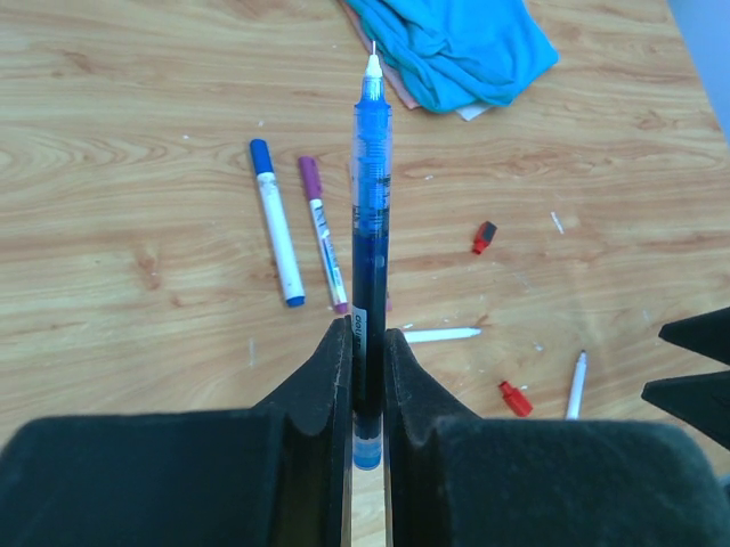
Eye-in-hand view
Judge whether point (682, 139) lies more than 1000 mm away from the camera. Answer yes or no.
no
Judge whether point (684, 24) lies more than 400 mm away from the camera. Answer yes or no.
yes
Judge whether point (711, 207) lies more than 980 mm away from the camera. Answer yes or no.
no
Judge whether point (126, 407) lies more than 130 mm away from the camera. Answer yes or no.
yes
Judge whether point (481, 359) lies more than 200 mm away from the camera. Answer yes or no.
yes
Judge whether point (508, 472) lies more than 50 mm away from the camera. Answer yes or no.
no
